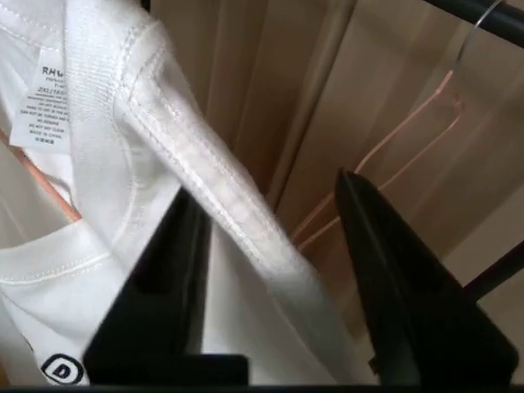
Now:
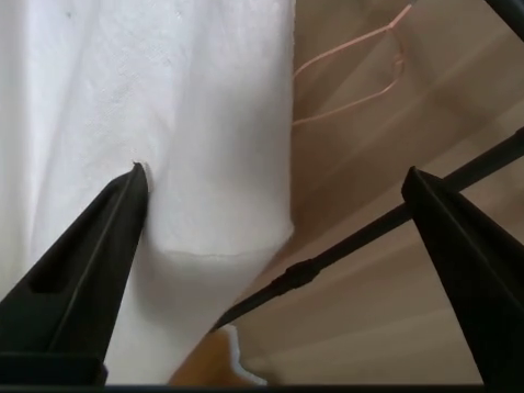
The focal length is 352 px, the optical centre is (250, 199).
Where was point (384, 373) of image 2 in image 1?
out of view
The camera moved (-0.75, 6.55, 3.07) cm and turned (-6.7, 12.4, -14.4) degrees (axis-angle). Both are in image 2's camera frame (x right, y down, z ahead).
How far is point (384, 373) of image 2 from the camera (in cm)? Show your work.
Same point in image 1: out of view, so can't triangulate
Estimated depth: about 85.5 cm
